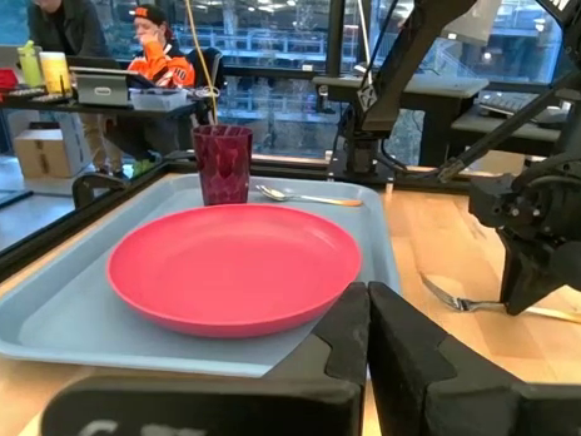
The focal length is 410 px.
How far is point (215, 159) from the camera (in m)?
0.587
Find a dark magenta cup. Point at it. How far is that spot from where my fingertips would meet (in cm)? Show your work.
Where the fingertips would meet: at (364, 300), depth ≈ 11.0 cm
Dark magenta cup: at (224, 142), depth ≈ 57.9 cm
Ahead = object depth − fingertip depth = 57.9 − 11.0 = 46.9 cm
Right of the fingertips ≈ -15.6 cm
Down from the fingertips ≈ -14.4 cm
Total distance = √(ahead² + right² + down²) = √(46.9² + (-15.6)² + (-14.4)²) = 51.5 cm
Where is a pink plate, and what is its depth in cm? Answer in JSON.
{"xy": [238, 269], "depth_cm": 46.4}
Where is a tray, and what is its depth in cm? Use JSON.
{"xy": [60, 320], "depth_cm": 36.5}
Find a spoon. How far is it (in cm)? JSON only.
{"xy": [277, 194], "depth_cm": 68.4}
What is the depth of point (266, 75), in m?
3.316
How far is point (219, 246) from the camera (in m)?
0.510
